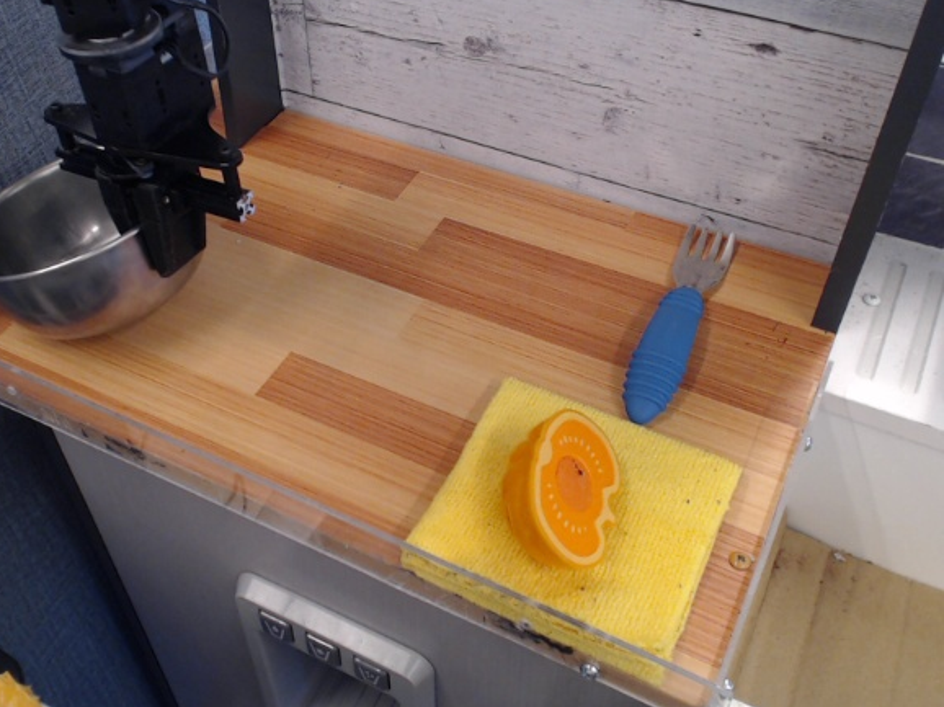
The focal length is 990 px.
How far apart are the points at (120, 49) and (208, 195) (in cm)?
6.6
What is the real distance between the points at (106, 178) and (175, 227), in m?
0.035
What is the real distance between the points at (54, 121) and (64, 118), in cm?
0.4
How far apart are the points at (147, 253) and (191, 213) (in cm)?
2.8
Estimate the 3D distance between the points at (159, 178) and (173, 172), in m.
0.007
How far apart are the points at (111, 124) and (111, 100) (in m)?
0.013
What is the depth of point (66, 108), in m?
0.433
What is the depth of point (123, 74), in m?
0.379
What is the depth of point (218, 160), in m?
0.391
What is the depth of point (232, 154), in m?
0.394
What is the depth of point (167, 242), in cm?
42.5
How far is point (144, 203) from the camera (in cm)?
41.6
